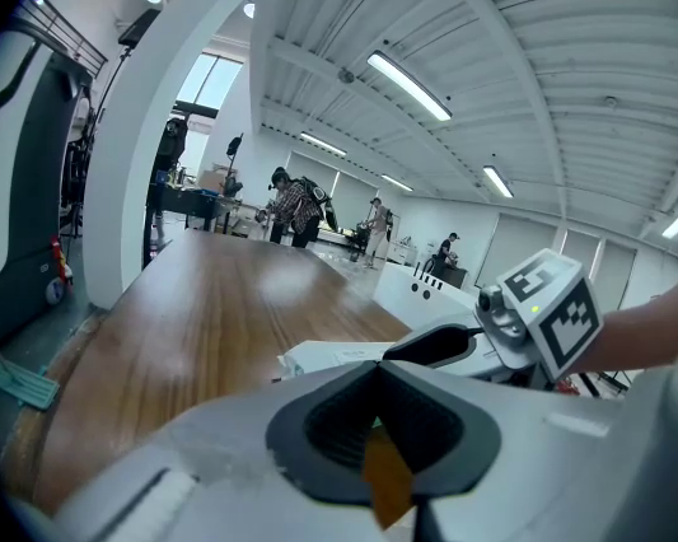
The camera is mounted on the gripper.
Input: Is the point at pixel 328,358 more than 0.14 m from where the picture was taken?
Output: Yes.
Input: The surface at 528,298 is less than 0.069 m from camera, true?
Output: No.
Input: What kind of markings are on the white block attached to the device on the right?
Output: It has black and white square marker patterns on its faces.
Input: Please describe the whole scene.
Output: A large, bright indoor workspace with white walls and a white beamed ceiling is seen through a fisheye lens. A brown wooden surface stretches away from dark gripper jaws at the bottom, and a bare arm reaches in from the right beside a second white device. In the background, a few people wearing caps stand near tables and equipment.
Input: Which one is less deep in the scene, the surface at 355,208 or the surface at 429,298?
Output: surface at 429,298
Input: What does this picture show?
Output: It shows a wide-angle view from a gripper over a wooden table in a bright white room, with several people standing in the background.
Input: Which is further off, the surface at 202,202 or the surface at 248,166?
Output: surface at 248,166
